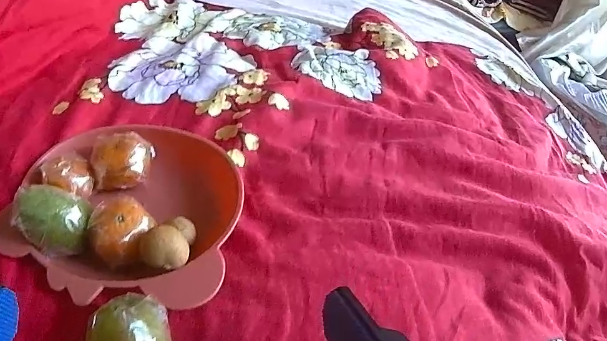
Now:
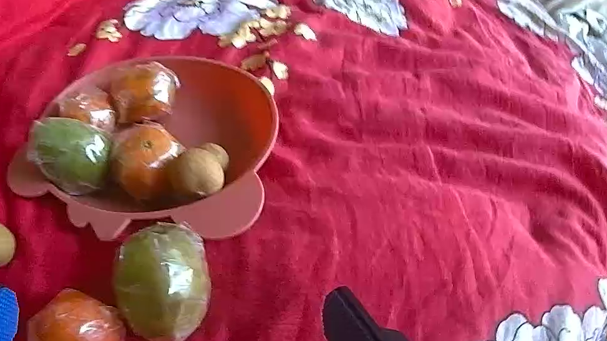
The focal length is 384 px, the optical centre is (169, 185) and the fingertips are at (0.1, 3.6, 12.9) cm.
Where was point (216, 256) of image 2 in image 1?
[179, 325]
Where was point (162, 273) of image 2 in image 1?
out of view
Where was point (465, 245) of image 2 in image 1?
[412, 318]
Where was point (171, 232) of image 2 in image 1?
[138, 305]
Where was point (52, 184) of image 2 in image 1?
[33, 247]
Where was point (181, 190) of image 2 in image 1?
[149, 263]
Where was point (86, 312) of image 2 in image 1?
out of view
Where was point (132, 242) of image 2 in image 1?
[103, 313]
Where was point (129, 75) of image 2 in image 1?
[108, 144]
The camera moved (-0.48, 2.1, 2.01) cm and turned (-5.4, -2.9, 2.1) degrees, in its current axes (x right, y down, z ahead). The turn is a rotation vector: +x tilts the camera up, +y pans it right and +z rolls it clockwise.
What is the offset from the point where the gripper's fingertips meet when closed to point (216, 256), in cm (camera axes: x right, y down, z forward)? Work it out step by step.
Match in image 1: (179, 325)
Lens distortion: too large to triangulate
Depth: about 18.0 cm
Right of the camera = (x - centre x) * depth / focal length = (216 - 169) * 18.0 / 384 = 2.2 cm
Down from the camera = (y - centre y) * depth / focal length = (256 - 185) * 18.0 / 384 = 3.3 cm
From the fingertips = (right, down, depth) - fingertips = (2.2, 3.3, 18.0) - (0.1, 3.6, 12.9) = (2.1, -0.3, 5.1) cm
Is that point where the fingertips would close? no
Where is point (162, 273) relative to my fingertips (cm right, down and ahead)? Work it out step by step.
Match in image 1: out of view, so can't triangulate
Depth: about 15.0 cm
Right of the camera = (x - centre x) * depth / focal length = (162 - 169) * 15.0 / 384 = -0.3 cm
Down from the camera = (y - centre y) * depth / focal length = (273 - 185) * 15.0 / 384 = 3.4 cm
From the fingertips = (right, down, depth) - fingertips = (-0.3, 3.4, 15.0) - (0.1, 3.6, 12.9) = (-0.4, -0.2, 2.1) cm
Is that point where the fingertips would close? no
